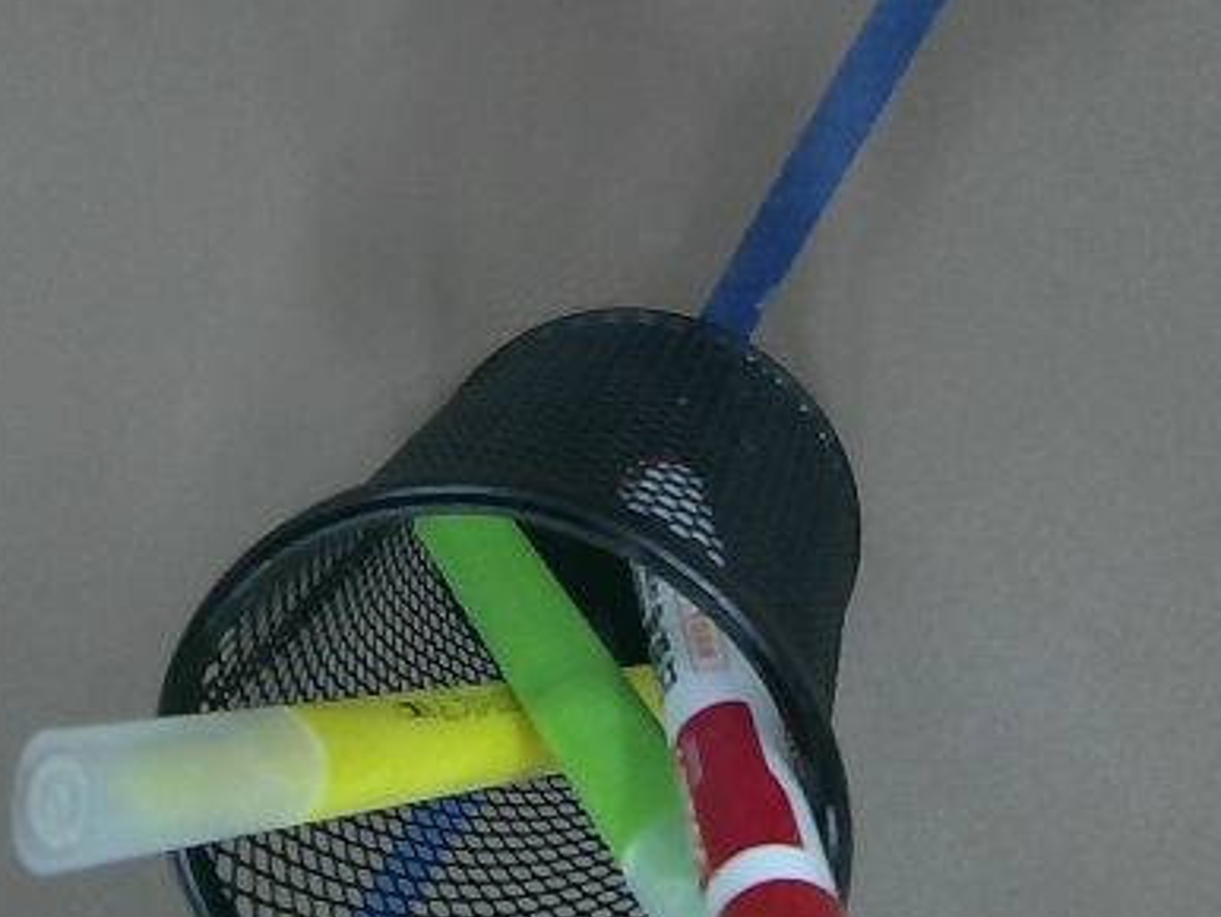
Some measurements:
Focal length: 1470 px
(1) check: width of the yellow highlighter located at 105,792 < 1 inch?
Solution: Yes.
